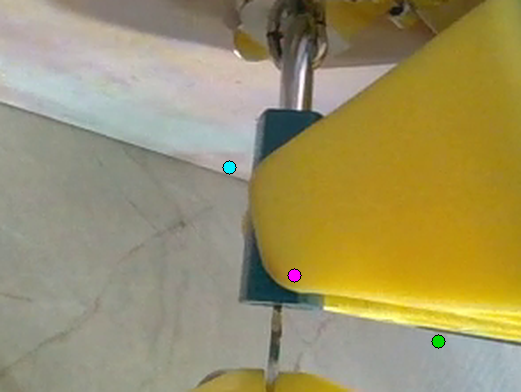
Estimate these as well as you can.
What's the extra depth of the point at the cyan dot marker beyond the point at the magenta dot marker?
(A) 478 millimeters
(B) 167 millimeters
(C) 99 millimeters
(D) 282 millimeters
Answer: C
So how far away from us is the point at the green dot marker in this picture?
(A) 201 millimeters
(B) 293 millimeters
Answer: B
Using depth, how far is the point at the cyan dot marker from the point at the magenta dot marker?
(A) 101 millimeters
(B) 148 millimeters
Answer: A
